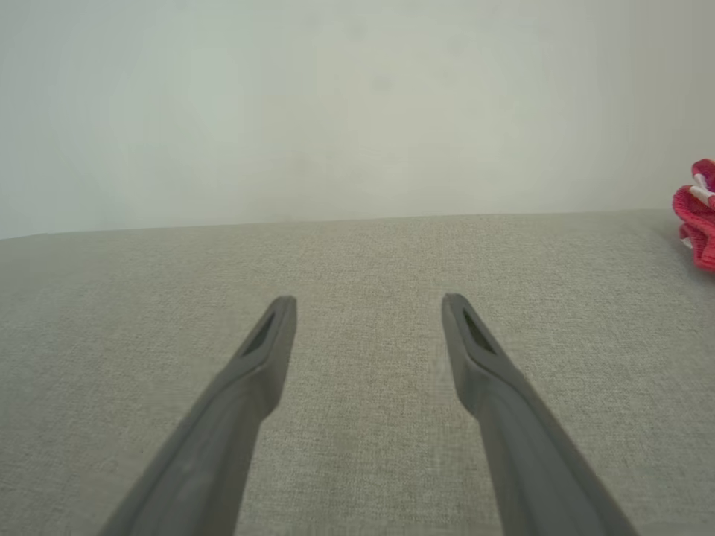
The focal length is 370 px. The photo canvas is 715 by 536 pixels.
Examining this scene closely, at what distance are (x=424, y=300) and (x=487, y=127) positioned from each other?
12.55 inches

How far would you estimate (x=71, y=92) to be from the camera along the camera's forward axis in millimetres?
541

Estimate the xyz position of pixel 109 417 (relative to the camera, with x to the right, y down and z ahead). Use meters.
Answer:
(-0.133, 0.080, 0.191)

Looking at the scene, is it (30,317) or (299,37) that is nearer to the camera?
(30,317)

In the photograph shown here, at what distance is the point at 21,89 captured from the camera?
55.2 centimetres

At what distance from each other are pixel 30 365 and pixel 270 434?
184mm

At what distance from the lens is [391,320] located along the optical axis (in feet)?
0.742

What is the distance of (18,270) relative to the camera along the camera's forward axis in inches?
14.67

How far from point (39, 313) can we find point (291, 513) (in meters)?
0.276

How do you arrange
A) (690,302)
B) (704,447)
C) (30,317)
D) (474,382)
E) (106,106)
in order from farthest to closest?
(106,106)
(30,317)
(690,302)
(704,447)
(474,382)

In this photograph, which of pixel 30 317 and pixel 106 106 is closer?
pixel 30 317

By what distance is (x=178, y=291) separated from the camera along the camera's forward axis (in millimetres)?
287

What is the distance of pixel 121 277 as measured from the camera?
0.321 m

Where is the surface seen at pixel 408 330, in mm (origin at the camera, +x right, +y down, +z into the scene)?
(31, 38, 217)

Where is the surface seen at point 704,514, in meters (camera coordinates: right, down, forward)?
(0.131, 0.093, 0.114)

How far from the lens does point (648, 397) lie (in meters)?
0.156

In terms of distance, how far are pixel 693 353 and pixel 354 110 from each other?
0.435 metres

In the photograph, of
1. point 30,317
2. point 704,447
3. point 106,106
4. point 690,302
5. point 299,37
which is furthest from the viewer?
point 106,106

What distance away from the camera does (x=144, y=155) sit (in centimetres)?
56.7

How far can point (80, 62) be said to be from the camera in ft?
1.697

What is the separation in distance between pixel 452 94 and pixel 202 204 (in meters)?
0.405

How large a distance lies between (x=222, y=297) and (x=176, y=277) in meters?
0.064
